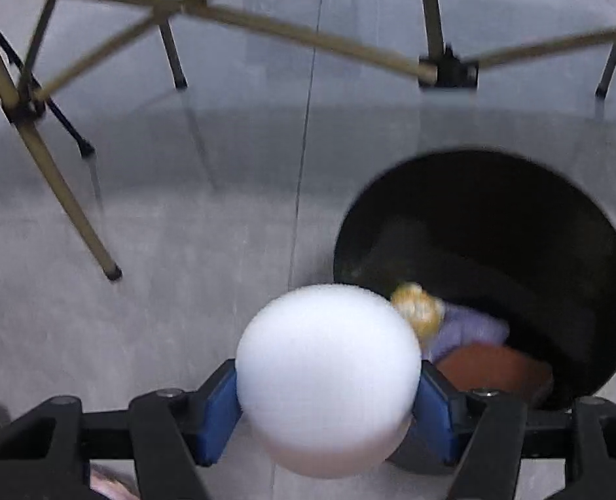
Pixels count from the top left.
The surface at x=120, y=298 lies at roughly 0.64 m from the camera.
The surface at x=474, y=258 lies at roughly 0.48 m from the camera.
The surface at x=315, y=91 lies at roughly 0.85 m from the camera.
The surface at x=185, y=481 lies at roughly 0.07 m from the camera.
